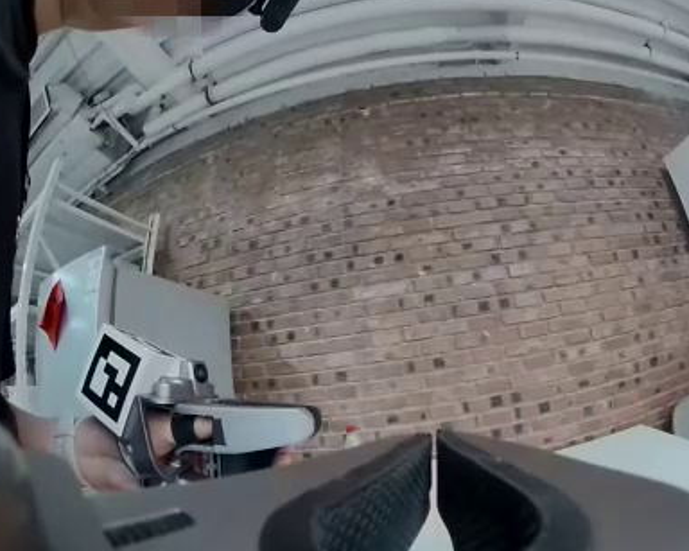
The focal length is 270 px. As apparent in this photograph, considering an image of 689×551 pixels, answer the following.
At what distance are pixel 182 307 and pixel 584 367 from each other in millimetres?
1441

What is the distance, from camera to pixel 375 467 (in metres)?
0.07

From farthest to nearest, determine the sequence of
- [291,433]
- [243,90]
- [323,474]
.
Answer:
[243,90] > [291,433] > [323,474]

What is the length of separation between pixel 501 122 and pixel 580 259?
74.6cm

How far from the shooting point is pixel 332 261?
43.44 inches

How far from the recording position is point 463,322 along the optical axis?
884 millimetres

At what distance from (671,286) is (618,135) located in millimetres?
834

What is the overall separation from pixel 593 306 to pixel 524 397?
0.46 meters

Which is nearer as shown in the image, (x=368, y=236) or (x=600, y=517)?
(x=600, y=517)

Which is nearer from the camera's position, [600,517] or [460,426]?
[600,517]

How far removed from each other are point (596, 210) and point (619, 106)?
2.705 feet

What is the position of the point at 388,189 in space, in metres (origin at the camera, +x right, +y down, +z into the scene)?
(0.172, -0.364, 1.113)

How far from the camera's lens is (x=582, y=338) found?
71.6cm

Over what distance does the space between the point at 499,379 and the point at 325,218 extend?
3.090 feet

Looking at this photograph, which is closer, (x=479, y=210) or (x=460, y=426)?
(x=460, y=426)

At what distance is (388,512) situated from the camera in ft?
0.21

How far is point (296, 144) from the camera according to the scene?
1.34m

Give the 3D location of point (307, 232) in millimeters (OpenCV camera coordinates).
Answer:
(-156, -180, 1175)

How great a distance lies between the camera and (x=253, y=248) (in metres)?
1.24

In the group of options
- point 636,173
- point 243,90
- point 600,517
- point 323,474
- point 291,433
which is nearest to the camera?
point 600,517

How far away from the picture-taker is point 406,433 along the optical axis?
2.788 feet

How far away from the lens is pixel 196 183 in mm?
1503

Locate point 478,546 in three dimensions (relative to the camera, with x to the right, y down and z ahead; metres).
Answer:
(0.035, 0.085, 0.053)
